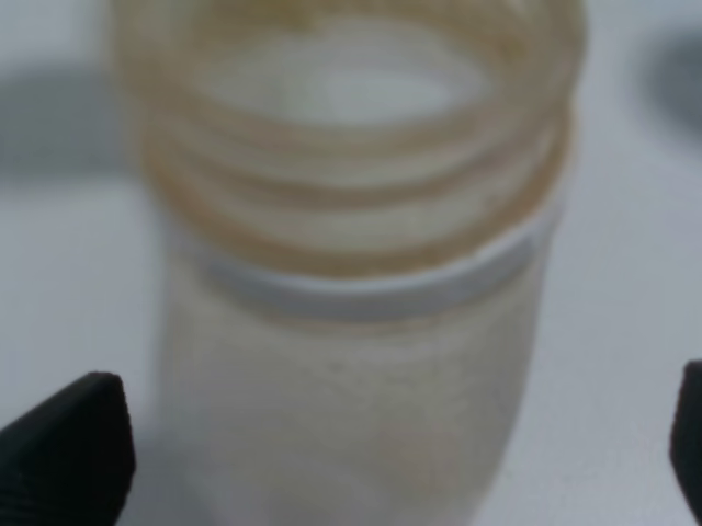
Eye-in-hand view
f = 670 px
Query: What depth does the camera see the spot at pixel [132, 82] at?
A. 8.0in
B. 15.6in
Result: A
Query: How far off is the spot at pixel [27, 304] from the spot at pixel [678, 129]?
A. 7.6in
B. 3.8in
C. 1.9in
Result: A
Query: Is the spot at pixel [686, 27] more in the foreground than the spot at pixel [158, 484]?
A. Yes
B. No
Result: B
Query: What's the range from the camera to the spot at pixel [678, 129]?
A. 61.3in
B. 16.2in
C. 8.4in
D. 31.6in
Result: C
Query: Could you tell me how far apart the spot at pixel [101, 37] and the spot at pixel [89, 203] really are?
A. 5.2in
B. 2.9in
C. 9.4in
D. 1.6in
Result: B
